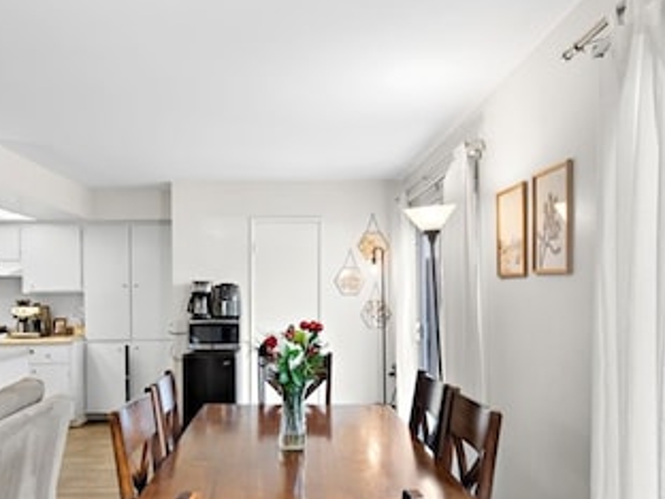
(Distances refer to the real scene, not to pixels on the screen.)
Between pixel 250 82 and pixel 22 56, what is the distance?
1052 millimetres

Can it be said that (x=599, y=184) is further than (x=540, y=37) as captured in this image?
No

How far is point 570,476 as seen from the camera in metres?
2.40

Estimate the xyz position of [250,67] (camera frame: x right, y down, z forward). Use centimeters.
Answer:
(-39, -84, 301)

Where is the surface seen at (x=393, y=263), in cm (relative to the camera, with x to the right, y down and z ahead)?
(57, 15, 619)

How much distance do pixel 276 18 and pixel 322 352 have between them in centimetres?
129

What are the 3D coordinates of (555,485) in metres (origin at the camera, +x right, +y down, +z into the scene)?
(0.88, 0.94, 2.53)

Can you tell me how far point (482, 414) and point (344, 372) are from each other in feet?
14.2

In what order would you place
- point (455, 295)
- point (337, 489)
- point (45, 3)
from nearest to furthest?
point (337, 489) → point (45, 3) → point (455, 295)

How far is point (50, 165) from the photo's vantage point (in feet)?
16.9

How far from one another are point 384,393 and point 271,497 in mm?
4567

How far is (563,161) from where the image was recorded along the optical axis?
2510 mm

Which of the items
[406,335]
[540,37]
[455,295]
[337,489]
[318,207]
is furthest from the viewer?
[318,207]

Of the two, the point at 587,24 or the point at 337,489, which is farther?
the point at 587,24

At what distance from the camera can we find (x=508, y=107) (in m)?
3.16

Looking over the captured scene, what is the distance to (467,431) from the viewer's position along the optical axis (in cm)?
207

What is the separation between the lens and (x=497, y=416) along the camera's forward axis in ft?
6.08

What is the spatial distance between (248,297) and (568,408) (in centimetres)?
415

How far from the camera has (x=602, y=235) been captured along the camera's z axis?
192 cm

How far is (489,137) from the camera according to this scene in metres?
3.43

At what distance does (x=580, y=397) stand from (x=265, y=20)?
183 cm

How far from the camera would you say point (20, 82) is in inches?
124

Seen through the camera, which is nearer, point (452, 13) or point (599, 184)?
point (599, 184)
